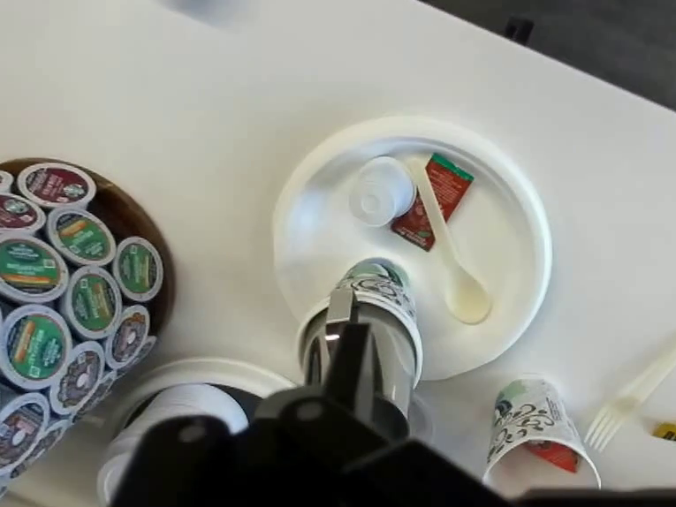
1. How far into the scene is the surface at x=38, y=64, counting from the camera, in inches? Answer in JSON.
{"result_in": 21.4}
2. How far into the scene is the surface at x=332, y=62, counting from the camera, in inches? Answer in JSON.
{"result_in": 19.6}
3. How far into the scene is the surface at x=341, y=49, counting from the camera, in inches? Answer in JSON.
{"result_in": 19.4}
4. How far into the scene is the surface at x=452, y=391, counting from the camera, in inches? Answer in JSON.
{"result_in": 22.8}
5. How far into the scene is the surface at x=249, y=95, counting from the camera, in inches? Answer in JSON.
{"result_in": 20.4}
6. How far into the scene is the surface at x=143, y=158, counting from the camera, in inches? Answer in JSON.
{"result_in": 21.8}
